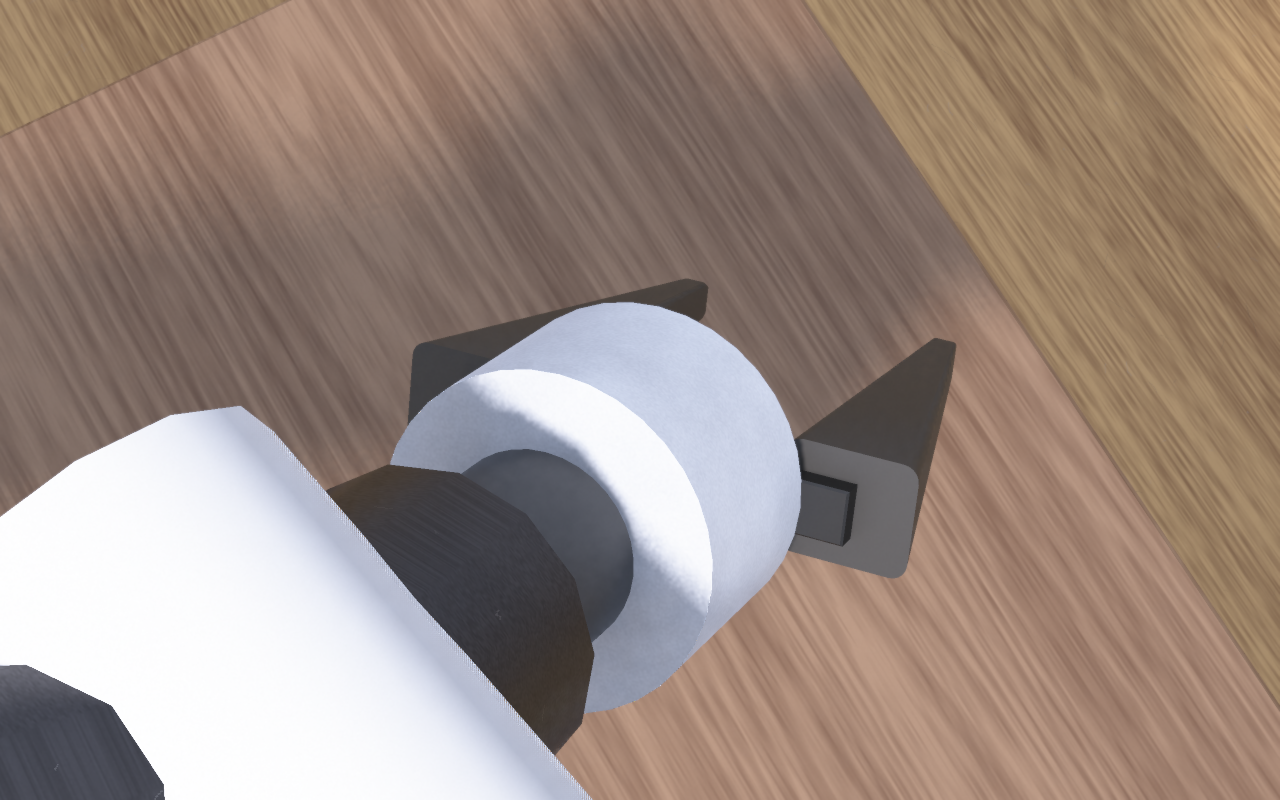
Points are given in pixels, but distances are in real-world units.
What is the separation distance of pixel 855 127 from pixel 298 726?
56.5 centimetres

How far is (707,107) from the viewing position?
975 millimetres

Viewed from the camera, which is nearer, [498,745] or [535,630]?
[498,745]

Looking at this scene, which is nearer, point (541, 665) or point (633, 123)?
point (541, 665)

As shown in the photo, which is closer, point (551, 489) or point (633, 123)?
point (551, 489)

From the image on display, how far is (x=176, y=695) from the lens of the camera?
44.3cm

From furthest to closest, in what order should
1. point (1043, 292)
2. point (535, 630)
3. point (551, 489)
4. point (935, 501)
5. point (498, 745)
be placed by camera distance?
point (1043, 292)
point (935, 501)
point (551, 489)
point (535, 630)
point (498, 745)

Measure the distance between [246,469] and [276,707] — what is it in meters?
0.048

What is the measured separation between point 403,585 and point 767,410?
135 millimetres

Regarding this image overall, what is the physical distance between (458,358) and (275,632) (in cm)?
19.9

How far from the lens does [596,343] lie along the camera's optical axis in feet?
1.929

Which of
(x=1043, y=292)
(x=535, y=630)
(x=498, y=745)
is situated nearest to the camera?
(x=498, y=745)

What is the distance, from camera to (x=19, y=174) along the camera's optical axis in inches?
37.90

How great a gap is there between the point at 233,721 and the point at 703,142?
55.2 centimetres

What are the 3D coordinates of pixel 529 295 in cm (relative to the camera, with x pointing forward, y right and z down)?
(94.8, -3.7, -3.5)

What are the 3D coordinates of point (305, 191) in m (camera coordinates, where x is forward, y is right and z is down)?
(0.961, -0.113, -0.070)

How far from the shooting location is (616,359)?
58.1cm

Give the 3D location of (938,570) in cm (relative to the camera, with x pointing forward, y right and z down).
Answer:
(91.2, 9.5, 5.4)

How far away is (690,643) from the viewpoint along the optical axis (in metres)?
0.576

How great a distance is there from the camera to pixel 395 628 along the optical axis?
18.30 inches

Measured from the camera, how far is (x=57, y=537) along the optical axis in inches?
17.84

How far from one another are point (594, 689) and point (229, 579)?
0.149 meters

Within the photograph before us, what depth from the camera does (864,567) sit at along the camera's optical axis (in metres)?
0.618
